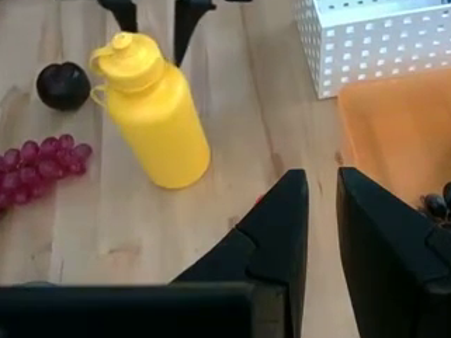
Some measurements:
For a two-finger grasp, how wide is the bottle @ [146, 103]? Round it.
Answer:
0.07 metres
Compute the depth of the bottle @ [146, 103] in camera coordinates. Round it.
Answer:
0.37 metres
